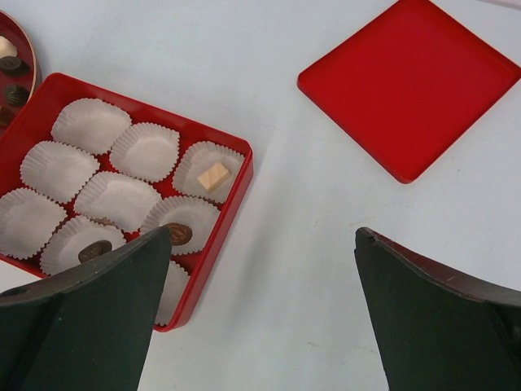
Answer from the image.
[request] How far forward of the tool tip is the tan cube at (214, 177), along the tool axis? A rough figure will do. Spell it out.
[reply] Seventeen centimetres
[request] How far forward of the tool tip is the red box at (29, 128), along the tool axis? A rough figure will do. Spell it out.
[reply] Twenty centimetres
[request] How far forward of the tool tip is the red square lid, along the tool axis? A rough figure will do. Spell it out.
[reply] Thirty-one centimetres
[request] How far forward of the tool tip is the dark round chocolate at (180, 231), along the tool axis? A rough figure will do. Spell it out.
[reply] Eleven centimetres
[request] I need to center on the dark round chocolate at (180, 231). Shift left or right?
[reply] Left
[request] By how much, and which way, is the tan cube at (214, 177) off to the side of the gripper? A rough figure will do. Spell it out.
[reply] Left six centimetres
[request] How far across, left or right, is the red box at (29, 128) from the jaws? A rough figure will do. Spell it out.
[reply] Left twenty-six centimetres
